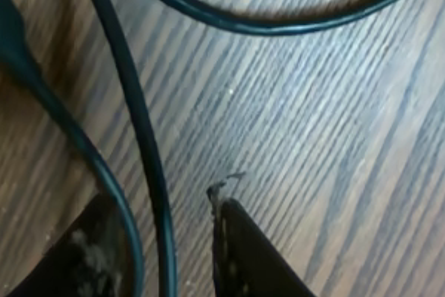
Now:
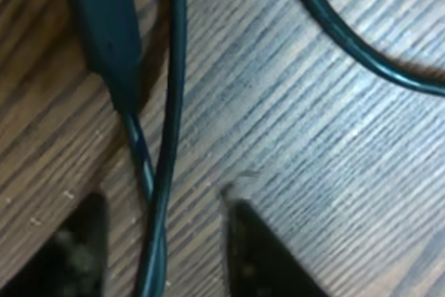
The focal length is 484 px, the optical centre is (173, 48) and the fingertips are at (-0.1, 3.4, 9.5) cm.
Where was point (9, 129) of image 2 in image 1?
out of view
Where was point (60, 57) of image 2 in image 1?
out of view
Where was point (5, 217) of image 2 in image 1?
out of view
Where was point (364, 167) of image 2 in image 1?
[251, 121]
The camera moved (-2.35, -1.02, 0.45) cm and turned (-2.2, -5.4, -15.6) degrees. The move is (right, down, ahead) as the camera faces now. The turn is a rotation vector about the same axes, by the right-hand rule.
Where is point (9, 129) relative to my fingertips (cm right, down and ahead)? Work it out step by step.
In image 1: out of view, so can't triangulate
Depth by eye ≈ 12.3 cm
Right of the camera = (x - centre x) * depth / focal length = (9 - 173) * 12.3 / 484 = -4.2 cm
Down from the camera = (y - centre y) * depth / focal length = (129 - 48) * 12.3 / 484 = 2.1 cm
Offset = (right, down, depth) - fingertips = (-4.2, 2.1, 12.3) - (-0.1, 3.4, 9.5) = (-4.1, -1.3, 2.8) cm
Between the fingers? no
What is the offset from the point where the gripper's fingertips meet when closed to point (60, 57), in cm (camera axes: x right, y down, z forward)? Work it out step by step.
In image 1: out of view, so can't triangulate
Depth by eye ≈ 11.8 cm
Right of the camera = (x - centre x) * depth / focal length = (60 - 173) * 11.8 / 484 = -2.8 cm
Down from the camera = (y - centre y) * depth / focal length = (57 - 48) * 11.8 / 484 = 0.2 cm
Offset = (right, down, depth) - fingertips = (-2.8, 0.2, 11.8) - (-0.1, 3.4, 9.5) = (-2.7, -3.2, 2.3) cm
Between the fingers? no
